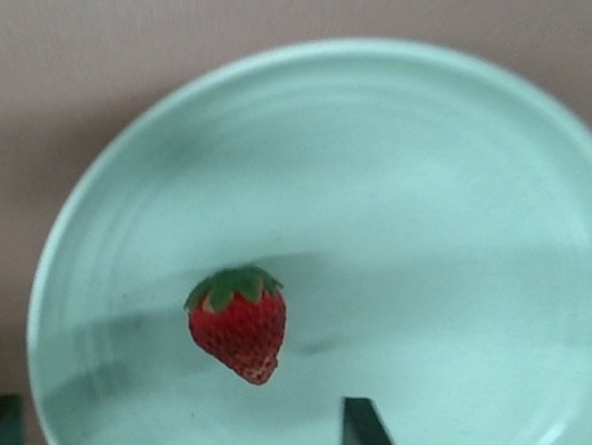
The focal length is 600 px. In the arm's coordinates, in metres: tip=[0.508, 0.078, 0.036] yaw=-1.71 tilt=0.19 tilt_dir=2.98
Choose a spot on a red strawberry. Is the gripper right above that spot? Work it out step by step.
Red strawberry: at (234, 309)
Going straight down, the gripper lands at: (190, 335)
Offset right in the image ≈ 0.015 m
Offset up in the image ≈ 0.018 m
Image right, in the arm's axes = (cos(yaw), sin(yaw)) = (cos(-1.71), sin(-1.71)) = (-0.139, -0.990)
Image up, in the arm's axes = (-sin(yaw), cos(yaw)) = (0.990, -0.139)
Move = offset right · image right + offset up · image up = 0.015 · (-0.139, -0.990) + 0.018 · (0.990, -0.139) = (0.016, -0.017) m
Target = tip + move = (0.508, 0.078) + (0.016, -0.017) = (0.524, 0.061) m
Length of the move = √(0.016² + (-0.017)²) = 0.023 m
Lined up (within 0.02 m)? 0.023 ≥ 0.02, so no
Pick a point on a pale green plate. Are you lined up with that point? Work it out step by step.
Pale green plate: at (454, 239)
Going straight down, the gripper lands at: (190, 335)
Offset right in the image ≈ 0.088 m
Offset up in the image ≈ 0.032 m
Image right, in the arm's axes = (cos(yaw), sin(yaw)) = (cos(-1.71), sin(-1.71)) = (-0.139, -0.990)
Image up, in the arm's axes = (-sin(yaw), cos(yaw)) = (0.990, -0.139)
Move = offset right · image right + offset up · image up = 0.088 · (-0.139, -0.990) + 0.032 · (0.990, -0.139) = (0.019, -0.092) m
Target = tip + move = (0.508, 0.078) + (0.019, -0.092) = (0.527, -0.014) m
Length of the move = √(0.019² + (-0.092)²) = 0.094 m
Lined up (within 0.02 m)? 0.094 ≥ 0.02, so no
